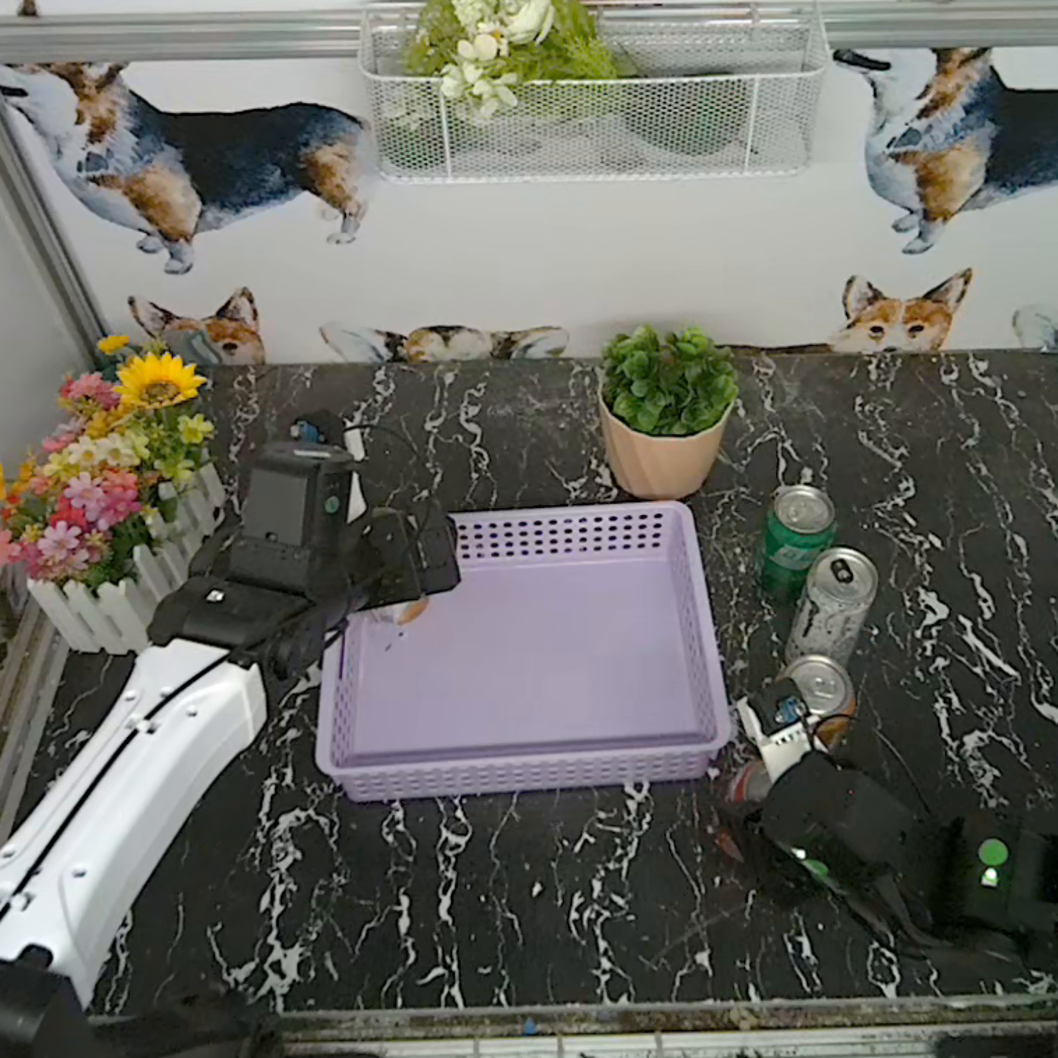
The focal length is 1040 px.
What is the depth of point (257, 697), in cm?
56.1
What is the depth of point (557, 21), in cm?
79.7
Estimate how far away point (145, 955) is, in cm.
82.8
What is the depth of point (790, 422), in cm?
118.7
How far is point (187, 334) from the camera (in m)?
1.23
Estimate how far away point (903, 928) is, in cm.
58.6
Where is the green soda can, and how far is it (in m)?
(800, 524), 0.962 m
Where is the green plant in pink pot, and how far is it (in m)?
(666, 398), 1.019 m
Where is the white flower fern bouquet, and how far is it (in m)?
(507, 20), 0.793 m
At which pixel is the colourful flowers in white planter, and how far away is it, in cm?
(119, 483), 90.1 cm
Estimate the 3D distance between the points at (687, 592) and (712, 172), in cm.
37.8
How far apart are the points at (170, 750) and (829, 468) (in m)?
0.81
